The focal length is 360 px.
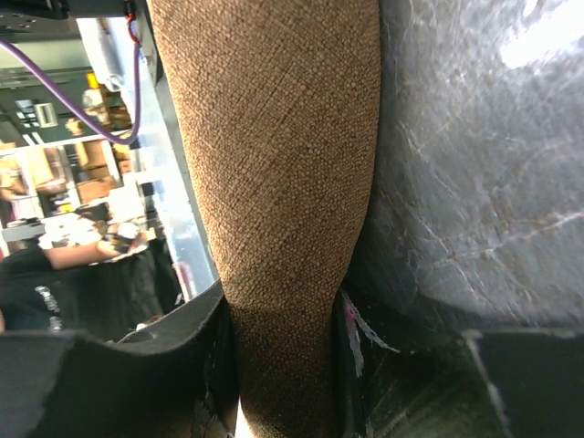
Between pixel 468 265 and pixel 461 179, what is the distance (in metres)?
0.021

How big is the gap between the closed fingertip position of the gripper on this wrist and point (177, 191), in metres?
0.348

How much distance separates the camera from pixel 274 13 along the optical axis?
0.259ft

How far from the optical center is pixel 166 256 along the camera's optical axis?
3.588 ft

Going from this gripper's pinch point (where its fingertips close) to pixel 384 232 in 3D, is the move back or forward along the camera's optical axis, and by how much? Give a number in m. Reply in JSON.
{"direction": "back", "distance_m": 0.037}

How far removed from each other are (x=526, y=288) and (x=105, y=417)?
79mm

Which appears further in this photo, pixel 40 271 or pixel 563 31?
pixel 40 271

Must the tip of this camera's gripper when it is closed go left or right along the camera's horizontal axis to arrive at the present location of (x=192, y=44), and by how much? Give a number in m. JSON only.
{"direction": "left", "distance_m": 0.021}

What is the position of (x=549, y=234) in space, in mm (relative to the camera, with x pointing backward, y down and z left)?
(-67, 3, -49)

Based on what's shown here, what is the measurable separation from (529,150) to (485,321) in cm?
4.3

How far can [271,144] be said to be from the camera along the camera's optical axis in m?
0.087

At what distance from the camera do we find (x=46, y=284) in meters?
0.951

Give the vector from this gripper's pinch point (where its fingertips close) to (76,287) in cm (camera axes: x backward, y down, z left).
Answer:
(-84.7, 17.0, 60.1)

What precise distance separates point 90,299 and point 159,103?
83.3 centimetres

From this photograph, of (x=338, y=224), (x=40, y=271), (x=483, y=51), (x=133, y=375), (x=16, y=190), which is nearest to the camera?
(x=133, y=375)

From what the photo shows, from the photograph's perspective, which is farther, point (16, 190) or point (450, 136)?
point (16, 190)

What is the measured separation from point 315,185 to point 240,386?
0.069 m

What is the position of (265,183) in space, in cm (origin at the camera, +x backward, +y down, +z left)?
(-8.9, -0.9, 0.6)

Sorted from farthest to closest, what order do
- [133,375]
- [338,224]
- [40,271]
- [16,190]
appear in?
[16,190]
[40,271]
[338,224]
[133,375]

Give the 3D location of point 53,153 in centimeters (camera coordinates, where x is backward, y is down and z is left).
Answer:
(-307.2, -57.6, 206.1)

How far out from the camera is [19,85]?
389.9cm

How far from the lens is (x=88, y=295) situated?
1012 millimetres

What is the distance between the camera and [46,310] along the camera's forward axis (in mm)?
927

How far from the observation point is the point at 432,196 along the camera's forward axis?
0.090 metres

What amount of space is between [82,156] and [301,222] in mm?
3571

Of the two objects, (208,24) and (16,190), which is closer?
(208,24)

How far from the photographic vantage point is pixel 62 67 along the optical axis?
12.556 feet
